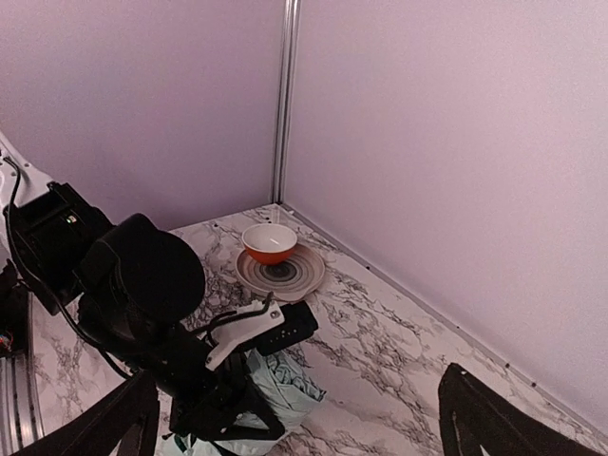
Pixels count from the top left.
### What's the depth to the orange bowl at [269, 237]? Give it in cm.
73.3

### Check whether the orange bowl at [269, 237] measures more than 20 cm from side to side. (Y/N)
N

